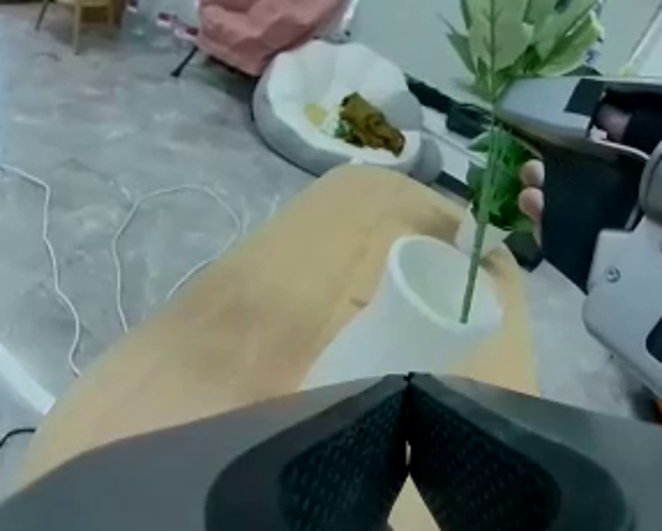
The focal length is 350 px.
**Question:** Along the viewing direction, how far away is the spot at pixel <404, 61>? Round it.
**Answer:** 2.0 metres

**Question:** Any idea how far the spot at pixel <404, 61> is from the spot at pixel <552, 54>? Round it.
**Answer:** 2.2 metres

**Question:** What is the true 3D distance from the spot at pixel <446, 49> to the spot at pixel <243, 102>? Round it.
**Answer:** 1.3 metres

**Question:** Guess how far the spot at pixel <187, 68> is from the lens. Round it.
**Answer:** 2.0 metres

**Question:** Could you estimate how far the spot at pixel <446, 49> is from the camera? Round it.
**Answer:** 1.9 metres

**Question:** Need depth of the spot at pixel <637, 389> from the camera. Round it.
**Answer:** 1.3 metres

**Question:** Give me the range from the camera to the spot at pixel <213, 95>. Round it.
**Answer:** 1.9 metres

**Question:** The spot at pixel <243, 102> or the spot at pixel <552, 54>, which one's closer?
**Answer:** the spot at pixel <552, 54>

